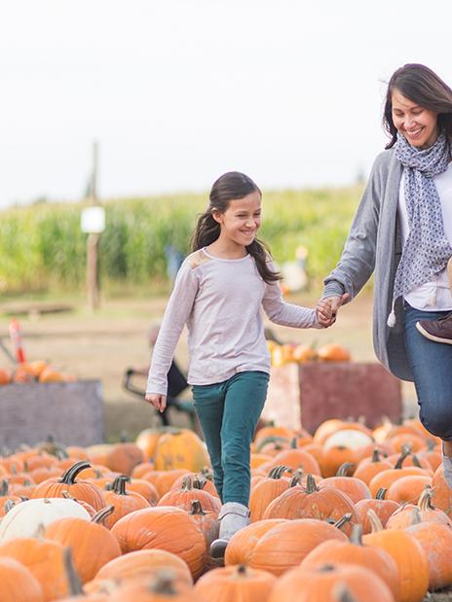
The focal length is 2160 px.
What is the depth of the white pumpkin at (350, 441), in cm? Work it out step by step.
Edges: (326, 439), (373, 442)
Physical size ≈ 28.2 cm
Apparent size = √((373 − 326)² + (442 − 439)²) = 47 px
Distance from the camera = focal length × physical size / apparent size = 2160 × 28.2 / 47 = 1296.0 cm
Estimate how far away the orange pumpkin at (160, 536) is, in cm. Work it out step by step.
Edges: (113, 526), (208, 559)
Physical size ≈ 34.4 cm
Apparent size = √((208 − 113)² + (559 − 526)²) = 101 px
Distance from the camera = focal length × physical size / apparent size = 2160 × 34.4 / 101 = 735.7 cm
